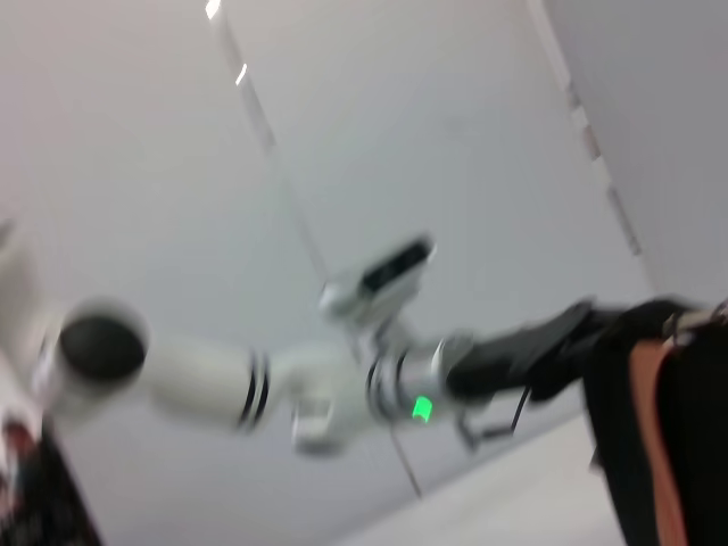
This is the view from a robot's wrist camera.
Question: How far does the spot at [158, 477] lie from the point of view of this shot?
Answer: The scene depth at the spot at [158, 477] is 34.7 inches.

Question: Depth reading at the green light at pixel [423, 408]?
Answer: From the viewpoint of this photo, the green light at pixel [423, 408] is 19.3 inches away.

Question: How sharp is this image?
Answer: Blurry and out of focus

Question: Can you tell if the spot at [505, 187] is more than 60 inches away from the camera? Write 1 for yes and 0 for no.
Answer: 0

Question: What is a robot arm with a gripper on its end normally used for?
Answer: It is normally used for picking up, moving and handling objects.

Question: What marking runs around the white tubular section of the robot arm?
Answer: Thin dark bands run around it.

